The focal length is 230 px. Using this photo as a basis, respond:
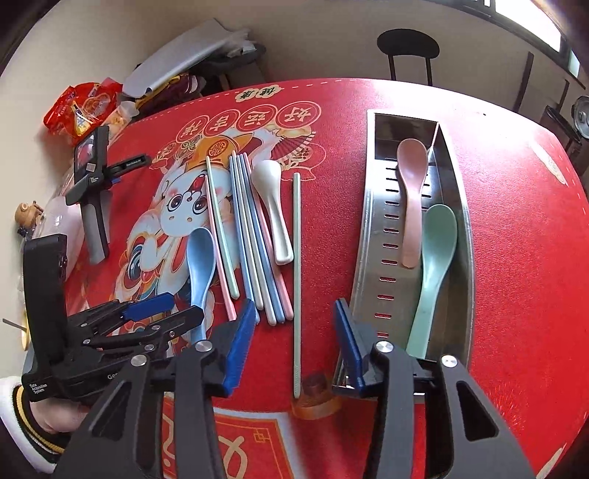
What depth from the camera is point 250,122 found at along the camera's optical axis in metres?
0.341

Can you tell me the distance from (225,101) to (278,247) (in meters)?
0.387

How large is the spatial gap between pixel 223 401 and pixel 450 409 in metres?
0.196

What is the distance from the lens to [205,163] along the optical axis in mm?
317

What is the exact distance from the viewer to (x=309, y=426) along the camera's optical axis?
14.2cm

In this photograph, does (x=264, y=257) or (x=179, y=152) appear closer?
(x=264, y=257)

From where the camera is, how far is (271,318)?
18.7 centimetres

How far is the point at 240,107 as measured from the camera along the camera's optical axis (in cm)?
37.8

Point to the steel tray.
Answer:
(372,235)

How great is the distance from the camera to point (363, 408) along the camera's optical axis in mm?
141

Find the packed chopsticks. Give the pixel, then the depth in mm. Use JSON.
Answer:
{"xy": [254, 235], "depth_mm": 231}

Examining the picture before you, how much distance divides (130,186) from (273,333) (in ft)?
1.319

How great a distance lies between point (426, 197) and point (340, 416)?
227 mm

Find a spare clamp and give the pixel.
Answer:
[92, 206]

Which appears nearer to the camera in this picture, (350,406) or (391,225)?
(350,406)

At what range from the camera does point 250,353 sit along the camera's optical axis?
183 millimetres

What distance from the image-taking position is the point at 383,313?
17.4 cm

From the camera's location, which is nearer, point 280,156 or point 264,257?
point 264,257

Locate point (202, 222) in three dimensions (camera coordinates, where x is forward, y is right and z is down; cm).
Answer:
(26.3, -11.3, -2.2)

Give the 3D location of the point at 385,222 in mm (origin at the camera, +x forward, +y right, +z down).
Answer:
(210, 89, -17)

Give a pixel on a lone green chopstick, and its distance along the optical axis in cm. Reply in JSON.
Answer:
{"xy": [297, 280], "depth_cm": 20.0}
